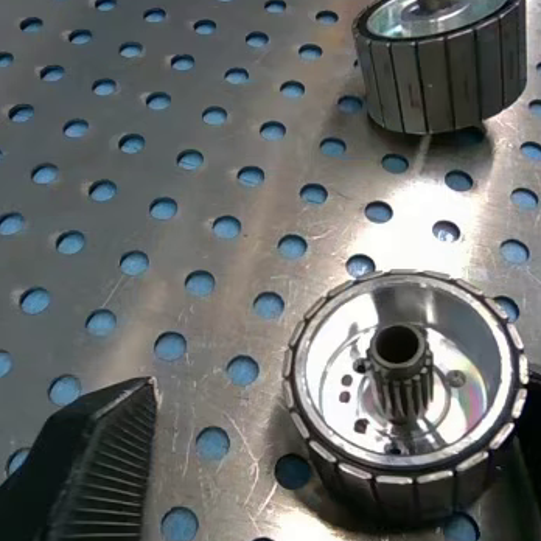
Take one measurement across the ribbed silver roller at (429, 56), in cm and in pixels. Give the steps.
Physical size ≈ 3.5 cm
Edge pixels: (361, 69), (525, 38)
Apparent size = √((525 − 361)² + (69 − 38)²) = 167 px
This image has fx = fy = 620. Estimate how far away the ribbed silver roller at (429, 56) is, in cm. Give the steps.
Depth = focal length × physical size / apparent size = 620 × 3.5 / 167 = 13.0 cm
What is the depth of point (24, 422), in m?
0.114
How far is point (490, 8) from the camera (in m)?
0.127
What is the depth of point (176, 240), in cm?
13.4
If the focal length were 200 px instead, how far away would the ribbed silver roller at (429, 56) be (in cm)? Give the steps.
Depth = focal length × physical size / apparent size = 200 × 3.5 / 167 = 4.2 cm
